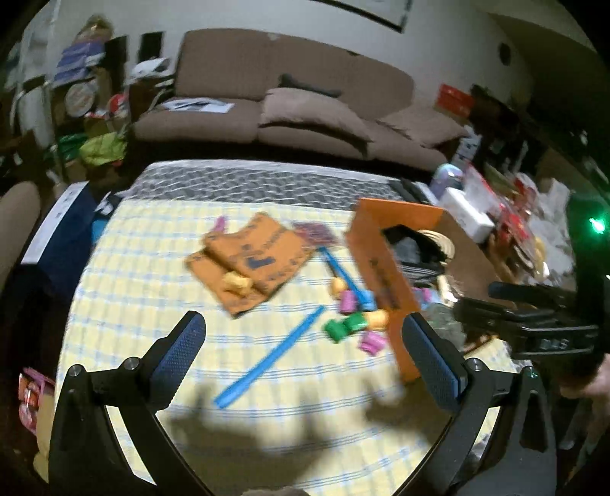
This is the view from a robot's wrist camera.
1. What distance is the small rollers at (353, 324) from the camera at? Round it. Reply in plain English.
The depth at the small rollers at (353, 324) is 30 centimeters.
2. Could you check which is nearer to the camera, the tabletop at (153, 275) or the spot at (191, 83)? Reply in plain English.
Of the tabletop at (153, 275) and the spot at (191, 83), nearest the camera position is the tabletop at (153, 275).
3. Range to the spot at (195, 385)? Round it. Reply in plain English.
Seen from the camera, the spot at (195, 385) lies at a depth of 21 centimeters.
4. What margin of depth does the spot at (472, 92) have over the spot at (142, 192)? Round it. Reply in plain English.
The distance from the camera to the spot at (472, 92) exceeds that to the spot at (142, 192) by 122 centimeters.
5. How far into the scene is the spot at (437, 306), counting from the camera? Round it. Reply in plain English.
The spot at (437, 306) appears at a camera distance of 32 centimeters.
